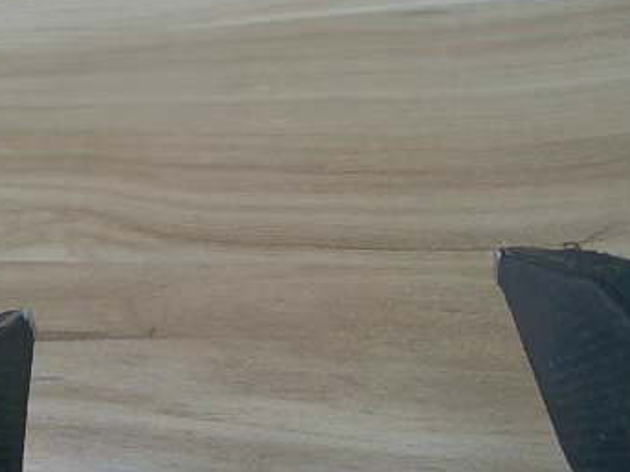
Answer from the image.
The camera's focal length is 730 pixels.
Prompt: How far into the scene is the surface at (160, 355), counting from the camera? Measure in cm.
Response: Maybe 18.8 centimetres.

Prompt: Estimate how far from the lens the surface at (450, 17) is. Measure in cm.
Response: It's 23.4 centimetres away.

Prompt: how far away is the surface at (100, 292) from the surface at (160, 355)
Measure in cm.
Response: 2.9 centimetres or so.

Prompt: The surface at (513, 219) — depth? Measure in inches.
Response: Looks like 7.6 inches.

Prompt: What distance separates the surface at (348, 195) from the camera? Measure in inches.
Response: 8.1 inches, roughly.

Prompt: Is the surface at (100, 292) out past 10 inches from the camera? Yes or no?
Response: no

